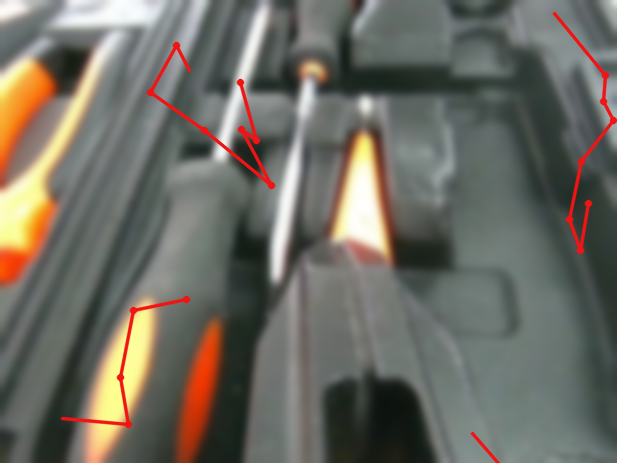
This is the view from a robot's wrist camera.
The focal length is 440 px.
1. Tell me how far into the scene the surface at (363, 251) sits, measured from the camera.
About 121 millimeters
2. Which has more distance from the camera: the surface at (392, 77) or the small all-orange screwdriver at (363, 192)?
The surface at (392, 77)
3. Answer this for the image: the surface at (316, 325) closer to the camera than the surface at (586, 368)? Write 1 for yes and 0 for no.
1
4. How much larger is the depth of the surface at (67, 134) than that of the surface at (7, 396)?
About 39 millimeters
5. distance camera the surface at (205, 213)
About 114 millimeters
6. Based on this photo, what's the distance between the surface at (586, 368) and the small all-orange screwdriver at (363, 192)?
About 71 millimeters
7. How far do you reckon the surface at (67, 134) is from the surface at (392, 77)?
About 111 millimeters
